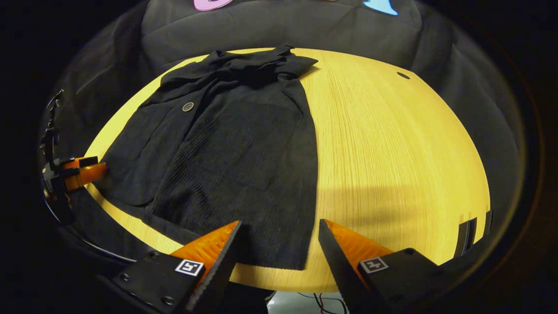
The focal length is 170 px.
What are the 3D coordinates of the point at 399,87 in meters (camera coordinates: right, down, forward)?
(0.350, -0.243, 0.351)

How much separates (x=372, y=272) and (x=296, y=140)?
0.175 m

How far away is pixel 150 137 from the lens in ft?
0.697

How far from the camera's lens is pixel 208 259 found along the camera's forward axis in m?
0.075

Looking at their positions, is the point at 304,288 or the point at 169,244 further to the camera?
the point at 169,244

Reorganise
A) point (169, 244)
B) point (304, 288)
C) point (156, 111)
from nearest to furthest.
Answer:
point (304, 288) < point (169, 244) < point (156, 111)

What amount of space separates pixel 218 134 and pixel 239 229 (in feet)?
0.464

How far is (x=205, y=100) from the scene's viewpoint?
255 mm

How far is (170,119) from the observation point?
9.11 inches

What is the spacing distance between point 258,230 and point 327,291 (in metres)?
0.093

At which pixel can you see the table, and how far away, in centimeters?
(391,151), 19.2 centimeters

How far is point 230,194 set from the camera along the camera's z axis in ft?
0.513

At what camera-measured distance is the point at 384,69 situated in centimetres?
44.3

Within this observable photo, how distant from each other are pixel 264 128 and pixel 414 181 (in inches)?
8.42

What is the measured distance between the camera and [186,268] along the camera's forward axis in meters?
0.056

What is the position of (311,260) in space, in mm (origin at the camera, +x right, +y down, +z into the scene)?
(28, 99, 115)

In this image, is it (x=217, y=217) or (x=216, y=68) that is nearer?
(x=217, y=217)

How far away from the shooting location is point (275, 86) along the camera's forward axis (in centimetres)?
28.9

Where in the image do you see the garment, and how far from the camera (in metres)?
(240, 151), 0.192 metres
